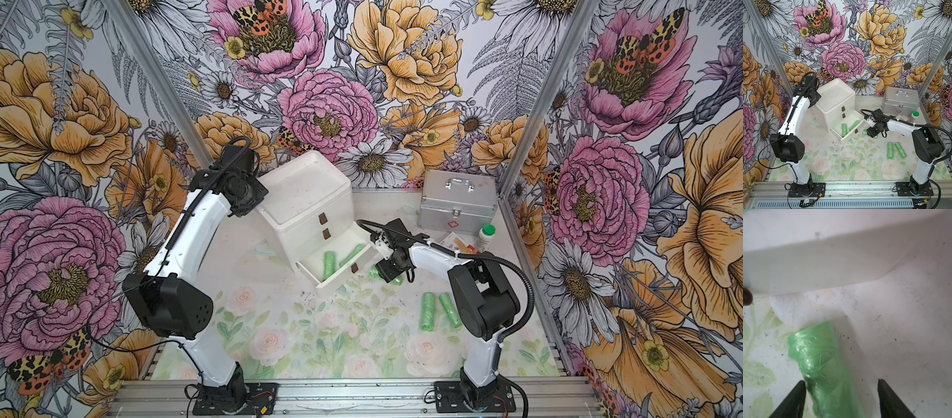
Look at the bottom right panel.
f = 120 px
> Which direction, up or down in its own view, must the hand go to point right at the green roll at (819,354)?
up
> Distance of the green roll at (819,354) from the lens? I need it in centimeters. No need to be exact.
9 centimeters
